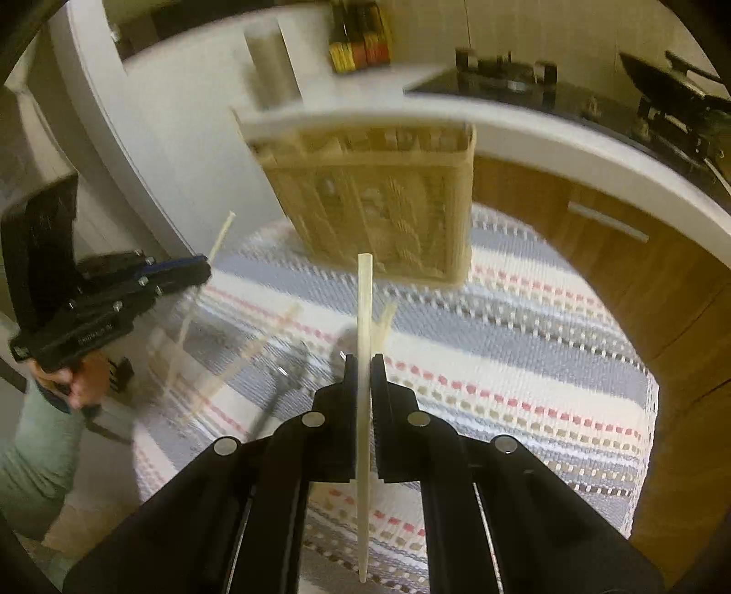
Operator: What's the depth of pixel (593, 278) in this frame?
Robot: about 0.361 metres
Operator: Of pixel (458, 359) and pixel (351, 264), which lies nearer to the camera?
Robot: pixel (458, 359)
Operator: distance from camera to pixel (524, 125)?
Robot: about 0.257 metres
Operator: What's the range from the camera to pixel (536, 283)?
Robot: about 0.253 metres
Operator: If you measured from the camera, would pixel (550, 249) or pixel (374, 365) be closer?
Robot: pixel (374, 365)
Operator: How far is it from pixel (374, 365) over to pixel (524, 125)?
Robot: about 0.339 metres
